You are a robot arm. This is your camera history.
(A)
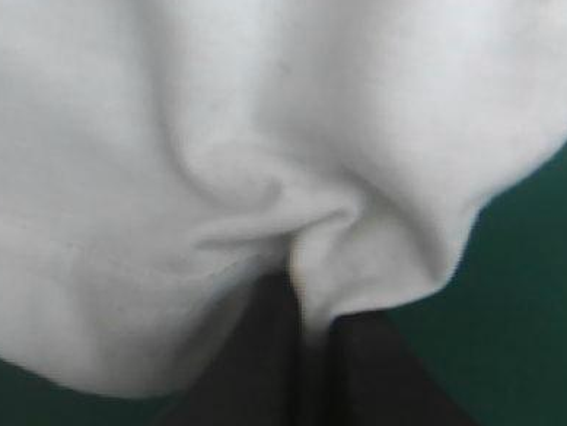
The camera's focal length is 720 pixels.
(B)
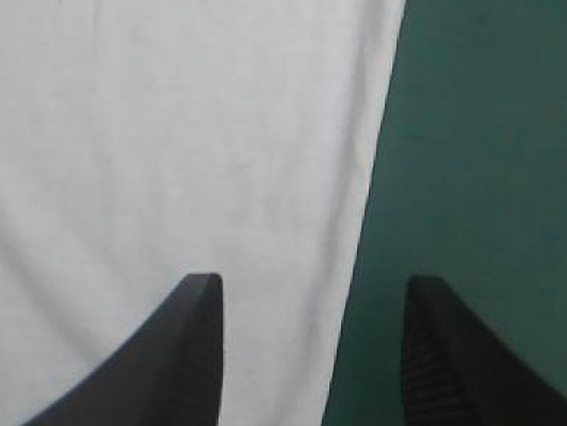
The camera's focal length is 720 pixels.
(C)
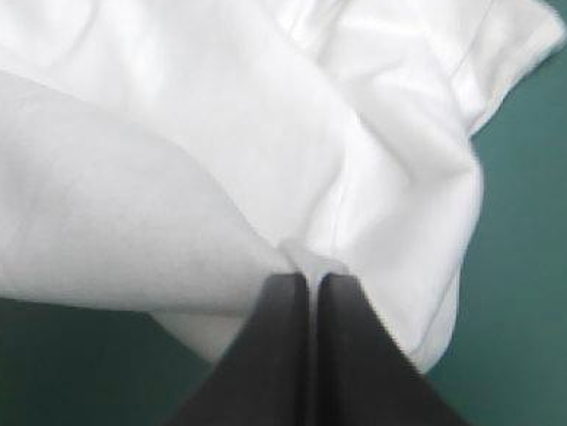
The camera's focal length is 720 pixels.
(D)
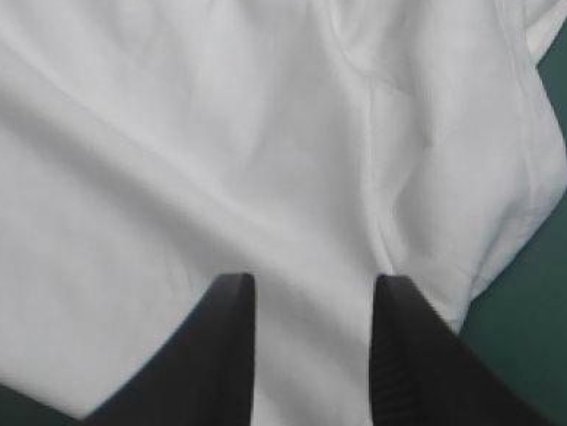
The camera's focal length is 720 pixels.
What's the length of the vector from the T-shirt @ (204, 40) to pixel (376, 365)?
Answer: About 24 centimetres
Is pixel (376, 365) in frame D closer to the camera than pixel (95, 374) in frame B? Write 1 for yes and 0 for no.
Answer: 0
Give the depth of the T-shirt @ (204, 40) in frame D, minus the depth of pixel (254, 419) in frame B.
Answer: 5 centimetres
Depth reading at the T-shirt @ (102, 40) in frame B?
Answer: About 31 centimetres
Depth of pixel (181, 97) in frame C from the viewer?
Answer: About 27 centimetres
